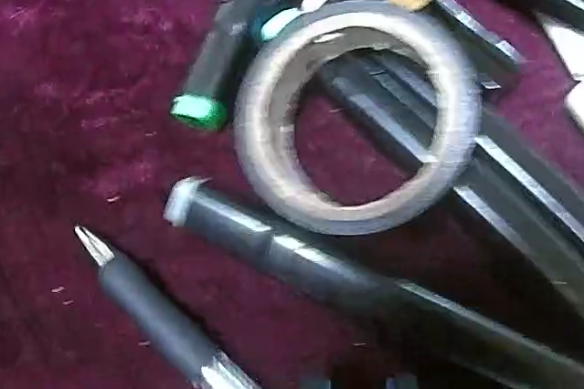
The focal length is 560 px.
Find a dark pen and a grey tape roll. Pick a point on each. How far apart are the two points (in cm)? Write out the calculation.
Dark pen: pixel (214, 374), depth ≈ 13.2 cm
Grey tape roll: pixel (341, 28), depth ≈ 13.8 cm
Gap in the image plane ≈ 9.3 cm
Depth gap = 13.8 − 13.2 = 0.6 cm
Straight-line distance = √(gap in the image plane² + depth gap²) = √(9.3² + 0.6²) = 9.3 cm
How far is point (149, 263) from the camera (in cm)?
14.5
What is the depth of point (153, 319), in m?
0.14
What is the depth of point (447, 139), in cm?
13.3
